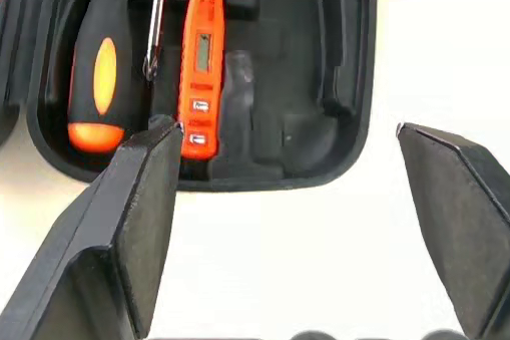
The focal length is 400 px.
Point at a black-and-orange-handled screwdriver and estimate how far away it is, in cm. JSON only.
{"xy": [103, 96], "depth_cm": 15.2}
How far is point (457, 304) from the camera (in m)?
0.077
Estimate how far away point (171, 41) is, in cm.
17.2
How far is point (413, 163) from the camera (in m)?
0.097
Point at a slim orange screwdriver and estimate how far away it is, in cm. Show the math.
Location: (203, 36)
Edges: (186, 23), (224, 26)
Span in pixels = √((224 - 186)² + (26 - 23)²) = 38 px
Actual span ≈ 1.6 cm
Depth = focal length · actual span / span in pixels = 400 · 1.6 / 38 = 16.8 cm
